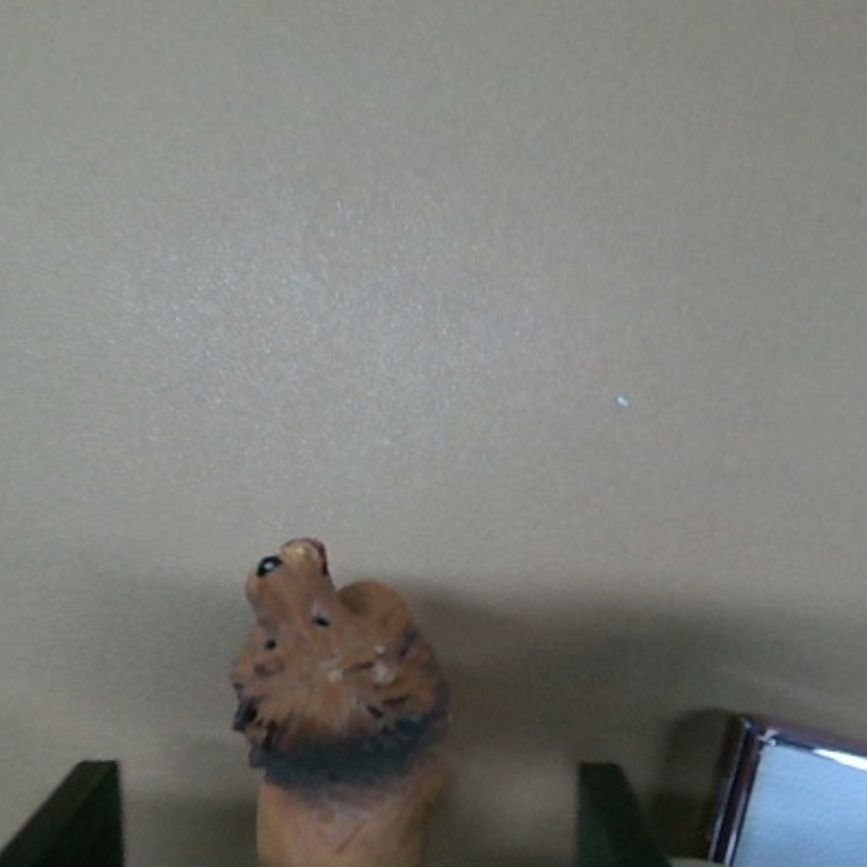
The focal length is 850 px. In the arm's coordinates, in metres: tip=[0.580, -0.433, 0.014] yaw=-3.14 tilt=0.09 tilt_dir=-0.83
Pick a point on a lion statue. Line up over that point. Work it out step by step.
Lion statue: at (334, 776)
Going straight down, the gripper lands at: (350, 788)
Error right in the image: about 0.003 m
Error up in the image: about 0.018 m
Image right, in the arm's axes = (cos(yaw), sin(yaw)) = (cos(-3.14), sin(-3.14)) = (-1.000, -0.002)
Image up, in the arm's axes = (-sin(yaw), cos(yaw)) = (0.002, -1.000)
Move = error right * image right + error up * image up = 0.003 * (-1.000, -0.002) + 0.018 * (0.002, -1.000) = (-0.003, -0.018) m
Target = tip + move = (0.580, -0.433) + (-0.003, -0.018) = (0.577, -0.451) m
Length of the move = sqrt((-0.003)^2 + (-0.018)^2) = 0.018 m
Lined up already (within 0.02 m)? 0.018 < 0.02, so yes
